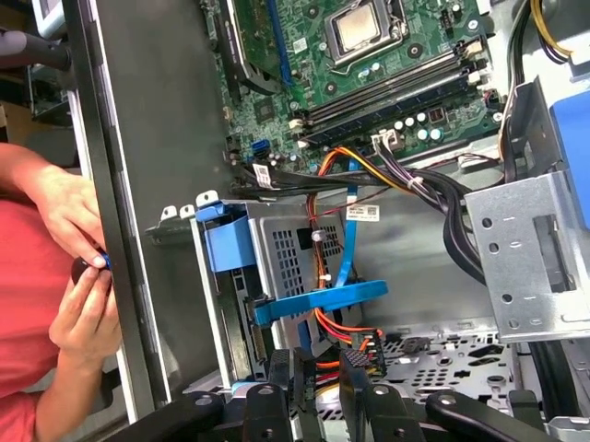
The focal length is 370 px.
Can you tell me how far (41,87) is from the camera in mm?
1909

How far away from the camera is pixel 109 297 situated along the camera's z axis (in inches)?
18.46

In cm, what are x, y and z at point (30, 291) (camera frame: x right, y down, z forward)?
(-42.1, 10.5, 57.9)

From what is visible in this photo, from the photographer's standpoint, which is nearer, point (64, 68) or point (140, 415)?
point (140, 415)

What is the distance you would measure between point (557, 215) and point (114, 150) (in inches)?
9.79

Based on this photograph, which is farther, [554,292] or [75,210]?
[75,210]

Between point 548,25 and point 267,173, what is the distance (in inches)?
8.91

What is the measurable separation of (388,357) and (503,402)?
0.347 ft

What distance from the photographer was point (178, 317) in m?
0.27

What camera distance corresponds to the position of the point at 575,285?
0.13 meters

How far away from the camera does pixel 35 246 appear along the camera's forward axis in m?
0.60

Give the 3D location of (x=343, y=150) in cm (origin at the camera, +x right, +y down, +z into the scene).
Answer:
(3.9, -5.9, 28.5)

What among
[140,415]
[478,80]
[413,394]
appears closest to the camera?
[413,394]

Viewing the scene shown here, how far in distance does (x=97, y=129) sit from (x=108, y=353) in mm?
387

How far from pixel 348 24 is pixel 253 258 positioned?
0.750 feet

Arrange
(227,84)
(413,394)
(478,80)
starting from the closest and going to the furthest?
1. (413,394)
2. (478,80)
3. (227,84)

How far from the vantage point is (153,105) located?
29.0 centimetres

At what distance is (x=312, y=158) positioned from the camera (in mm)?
339

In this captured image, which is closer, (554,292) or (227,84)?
(554,292)

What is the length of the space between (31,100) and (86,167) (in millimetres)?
1723

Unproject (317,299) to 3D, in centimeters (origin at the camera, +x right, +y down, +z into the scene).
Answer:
(1.2, 3.6, 17.7)

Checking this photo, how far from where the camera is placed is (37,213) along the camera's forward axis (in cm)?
63.7

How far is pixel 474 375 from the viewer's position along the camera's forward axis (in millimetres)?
216
